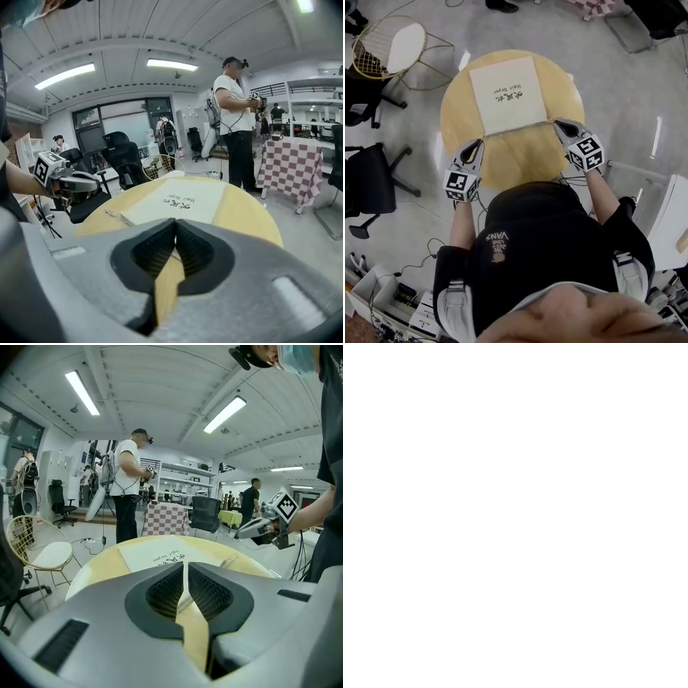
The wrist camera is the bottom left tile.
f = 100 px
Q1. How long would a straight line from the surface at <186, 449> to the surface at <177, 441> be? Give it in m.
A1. ~0.635 m

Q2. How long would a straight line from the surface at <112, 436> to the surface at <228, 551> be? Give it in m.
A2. ~4.406 m

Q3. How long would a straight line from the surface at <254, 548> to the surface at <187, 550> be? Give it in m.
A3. ~2.527 m

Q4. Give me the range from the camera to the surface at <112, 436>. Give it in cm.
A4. ~273.5 cm

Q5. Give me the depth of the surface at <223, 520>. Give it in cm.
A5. ~317.6 cm

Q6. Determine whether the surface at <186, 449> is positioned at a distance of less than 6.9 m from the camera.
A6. yes

